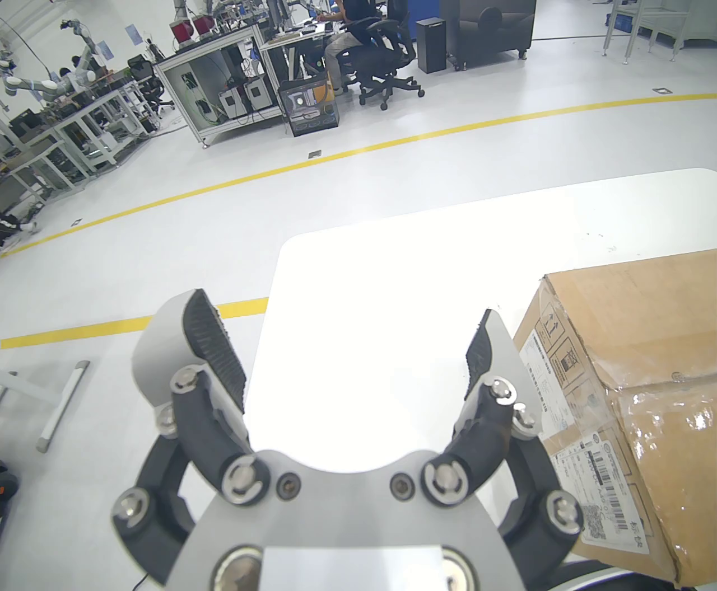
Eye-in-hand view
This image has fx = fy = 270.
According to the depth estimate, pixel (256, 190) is 2.11 m from the camera.
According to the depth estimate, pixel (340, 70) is 2.69 m from the camera.
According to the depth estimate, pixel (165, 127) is 3.83 m from the camera.
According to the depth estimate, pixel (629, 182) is 0.51 m from the camera.
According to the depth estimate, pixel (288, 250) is 0.62 m from the camera.
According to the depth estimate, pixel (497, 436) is 0.07 m from the camera.
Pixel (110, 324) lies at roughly 1.59 m from the camera.
